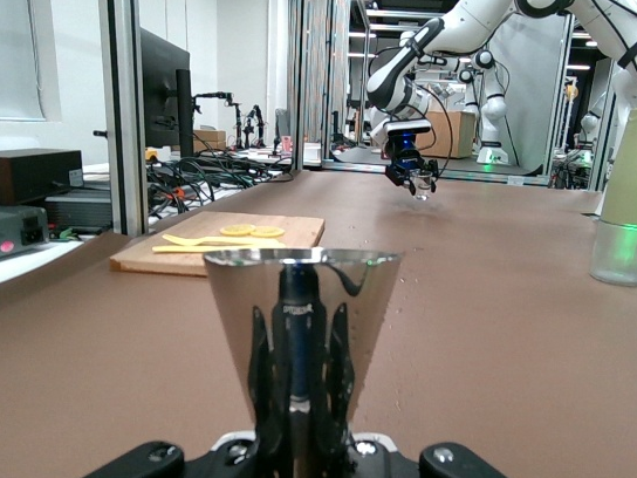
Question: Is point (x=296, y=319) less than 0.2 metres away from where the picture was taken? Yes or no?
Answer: Yes.

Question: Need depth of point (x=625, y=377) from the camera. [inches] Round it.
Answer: 14 inches from the camera.

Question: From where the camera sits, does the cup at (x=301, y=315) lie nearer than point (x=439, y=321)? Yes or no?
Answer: Yes.

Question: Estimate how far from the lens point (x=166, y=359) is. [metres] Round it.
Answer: 0.38 metres.

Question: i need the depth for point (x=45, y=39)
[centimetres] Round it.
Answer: Somewhere near 288 centimetres.

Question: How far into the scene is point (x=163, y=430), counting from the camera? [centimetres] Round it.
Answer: I'd estimate 29 centimetres.

